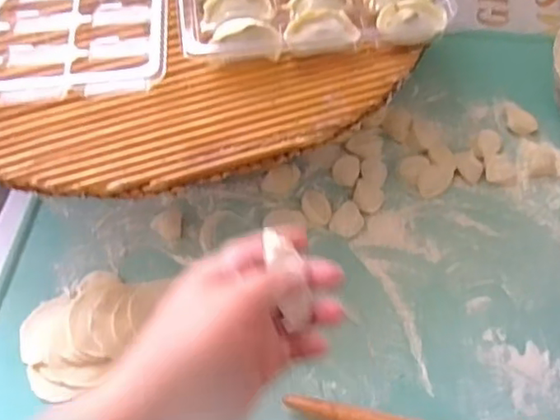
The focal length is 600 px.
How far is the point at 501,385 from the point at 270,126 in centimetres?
26.1

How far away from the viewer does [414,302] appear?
1.580 feet

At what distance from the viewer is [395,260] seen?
1.644 ft

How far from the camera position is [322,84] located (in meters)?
0.45

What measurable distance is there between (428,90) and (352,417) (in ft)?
1.08

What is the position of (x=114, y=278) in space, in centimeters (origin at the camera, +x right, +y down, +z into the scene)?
(-13.3, 5.7, 49.8)

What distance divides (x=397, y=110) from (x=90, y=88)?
279 mm

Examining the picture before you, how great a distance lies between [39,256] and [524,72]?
493 mm

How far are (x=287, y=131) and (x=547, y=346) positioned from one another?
0.26 m

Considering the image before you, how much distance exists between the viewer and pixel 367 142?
55.7 cm

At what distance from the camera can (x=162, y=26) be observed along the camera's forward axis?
0.44m

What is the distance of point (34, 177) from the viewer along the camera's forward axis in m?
0.42

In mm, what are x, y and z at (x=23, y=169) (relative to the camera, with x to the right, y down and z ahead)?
(-176, -28, 426)

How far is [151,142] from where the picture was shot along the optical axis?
0.43 meters

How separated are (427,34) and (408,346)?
0.24m

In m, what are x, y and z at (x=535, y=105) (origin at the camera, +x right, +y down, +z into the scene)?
(0.251, -0.102, 0.574)

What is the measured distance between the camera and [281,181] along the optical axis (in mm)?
545

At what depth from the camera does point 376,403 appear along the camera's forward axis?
44.5 cm
